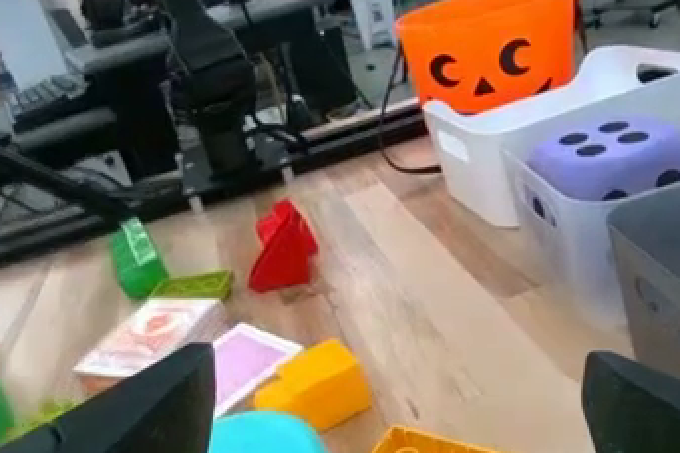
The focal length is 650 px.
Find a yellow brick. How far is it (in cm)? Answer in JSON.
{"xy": [321, 390], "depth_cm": 33.9}
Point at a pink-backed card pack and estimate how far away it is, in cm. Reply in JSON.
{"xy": [249, 350], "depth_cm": 40.0}
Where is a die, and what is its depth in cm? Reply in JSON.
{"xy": [615, 157], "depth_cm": 36.4}
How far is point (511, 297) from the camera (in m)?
0.42
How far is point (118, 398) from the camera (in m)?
0.08
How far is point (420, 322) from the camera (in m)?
0.42
